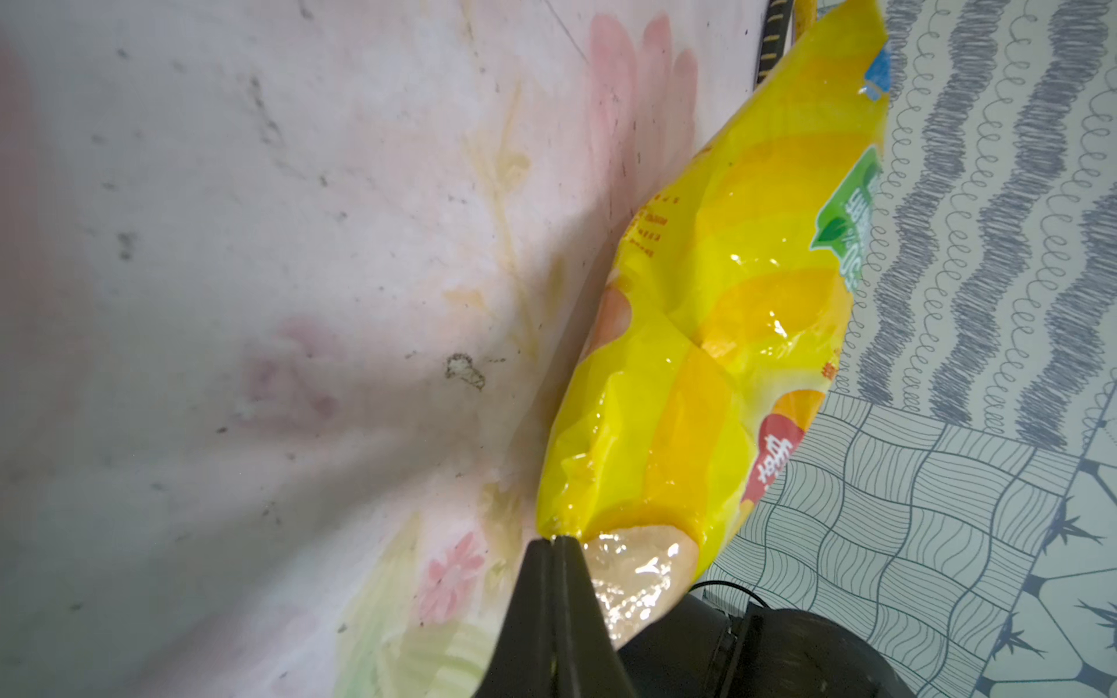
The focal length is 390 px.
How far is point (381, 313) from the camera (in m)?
0.092
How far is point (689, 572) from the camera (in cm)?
11.9
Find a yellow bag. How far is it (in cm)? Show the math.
Pixel: (704, 376)
Edges: (624, 236), (848, 319)
Size in pixels = √((848 − 624)² + (319 − 236)²) = 239 px
Real size ≈ 8.0 cm
Distance = focal length × real size ÷ size in pixels = 390 × 8.0 ÷ 239 = 13.1 cm
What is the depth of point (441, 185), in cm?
9.7
